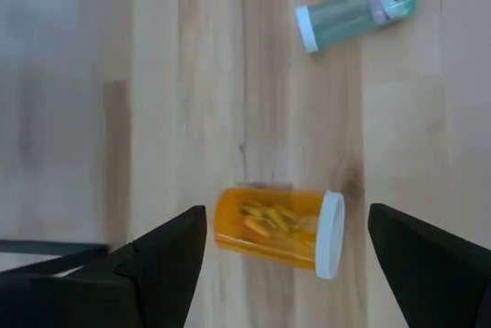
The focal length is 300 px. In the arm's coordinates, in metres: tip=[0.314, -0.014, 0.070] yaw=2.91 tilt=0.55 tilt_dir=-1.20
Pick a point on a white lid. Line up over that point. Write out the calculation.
White lid: pixel (331, 221)
Spot straight below the gripper: (313, 210)
Error right in the picture ≈ 0.010 m
Error up in the picture ≈ -0.005 m
Picture right, in the arm's axes = (cos(yaw), sin(yaw)) = (cos(2.91), sin(2.91)) = (-0.973, 0.230)
Picture up, in the arm's axes = (-sin(yaw), cos(yaw)) = (-0.230, -0.973)
Move = error right × picture right + error up × picture up = 0.010 × (-0.973, 0.230) + (-0.005) × (-0.230, -0.973) = (-0.009, 0.007) m
Target = tip + move = (0.314, -0.014) + (-0.009, 0.007) = (0.305, -0.007) m
Distance to move = √((-0.009)² + 0.007²) = 0.011 m
Lined up before the move (within 0.02 m)? 0.011 < 0.02, so yes
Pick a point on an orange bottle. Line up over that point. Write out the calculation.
Orange bottle: pixel (278, 224)
Spot straight below the gripper: (313, 210)
Error right in the picture ≈ -0.020 m
Error up in the picture ≈ -0.008 m
Picture right, in the arm's axes = (cos(yaw), sin(yaw)) = (cos(2.91), sin(2.91)) = (-0.973, 0.230)
Picture up, in the arm's axes = (-sin(yaw), cos(yaw)) = (-0.230, -0.973)
Move = error right × picture right + error up × picture up = -0.020 × (-0.973, 0.230) + (-0.008) × (-0.230, -0.973) = (0.021, 0.003) m
Target = tip + move = (0.314, -0.014) + (0.021, 0.003) = (0.335, -0.011) m
Distance to move = √(0.021² + 0.003²) = 0.021 m
Lined up before the move (within 0.02 m)? 0.021 ≥ 0.02, so no
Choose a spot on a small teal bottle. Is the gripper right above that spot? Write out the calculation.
Small teal bottle: pixel (335, 21)
Spot straight below the gripper: (313, 210)
Error right in the picture ≈ 0.014 m
Error up in the picture ≈ 0.109 m
Picture right, in the arm's axes = (cos(yaw), sin(yaw)) = (cos(2.91), sin(2.91)) = (-0.973, 0.230)
Picture up, in the arm's axes = (-sin(yaw), cos(yaw)) = (-0.230, -0.973)
Move = error right × picture right + error up × picture up = 0.014 × (-0.973, 0.230) + 0.109 × (-0.230, -0.973) = (-0.039, -0.103) m
Target = tip + move = (0.314, -0.014) + (-0.039, -0.103) = (0.275, -0.117) m
Distance to move = √((-0.039)² + (-0.103)²) = 0.110 m
Lined up (within 0.02 m)? 0.110 ≥ 0.02, so no
